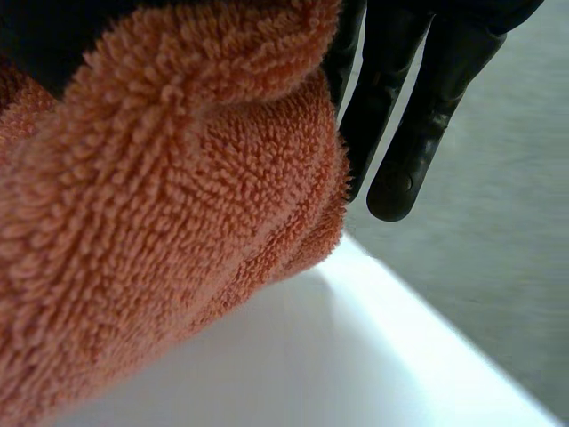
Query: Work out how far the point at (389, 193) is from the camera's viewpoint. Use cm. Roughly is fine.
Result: 11 cm
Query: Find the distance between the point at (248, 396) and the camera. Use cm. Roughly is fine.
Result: 14 cm
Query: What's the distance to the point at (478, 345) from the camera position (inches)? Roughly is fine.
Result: 26 in
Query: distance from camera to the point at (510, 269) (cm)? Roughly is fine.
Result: 62 cm
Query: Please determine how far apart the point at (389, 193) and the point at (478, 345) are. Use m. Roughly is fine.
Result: 0.70 m
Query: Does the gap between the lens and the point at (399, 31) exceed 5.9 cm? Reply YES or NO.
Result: YES
